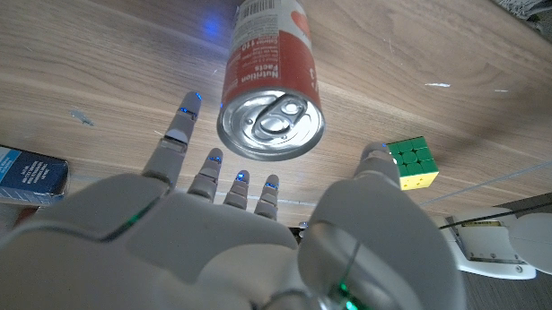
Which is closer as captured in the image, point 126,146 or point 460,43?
point 460,43

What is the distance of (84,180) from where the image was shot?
40.3cm

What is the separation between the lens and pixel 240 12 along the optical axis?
0.485ft

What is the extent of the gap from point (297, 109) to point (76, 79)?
9.79 inches

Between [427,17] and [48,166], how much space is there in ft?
1.764

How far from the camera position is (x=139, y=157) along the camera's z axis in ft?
1.111

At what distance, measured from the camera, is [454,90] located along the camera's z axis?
23.9 cm

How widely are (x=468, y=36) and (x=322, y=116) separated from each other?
7.06 inches

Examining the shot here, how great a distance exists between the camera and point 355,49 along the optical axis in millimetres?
193

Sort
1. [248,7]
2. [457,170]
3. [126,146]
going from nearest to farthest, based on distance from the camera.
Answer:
[248,7], [126,146], [457,170]

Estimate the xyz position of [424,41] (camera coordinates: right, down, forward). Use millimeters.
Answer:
(137, -96, 189)

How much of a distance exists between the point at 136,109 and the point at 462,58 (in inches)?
14.38

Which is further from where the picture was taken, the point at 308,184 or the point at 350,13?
the point at 308,184

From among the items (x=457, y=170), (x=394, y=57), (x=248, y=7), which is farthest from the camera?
(x=457, y=170)

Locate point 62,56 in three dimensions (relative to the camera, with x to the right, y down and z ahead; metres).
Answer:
(-0.206, -0.087, 0.188)

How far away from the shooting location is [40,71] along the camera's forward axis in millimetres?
199

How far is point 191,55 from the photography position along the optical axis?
19.2 cm

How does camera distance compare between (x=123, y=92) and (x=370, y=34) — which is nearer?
(x=370, y=34)

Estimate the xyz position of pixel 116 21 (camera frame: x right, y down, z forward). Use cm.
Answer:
(-13.4, -10.3, 16.5)

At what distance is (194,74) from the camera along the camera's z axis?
0.684 ft

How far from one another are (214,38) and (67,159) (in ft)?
1.183

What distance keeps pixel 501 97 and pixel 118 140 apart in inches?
20.26

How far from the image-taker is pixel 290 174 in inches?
15.96
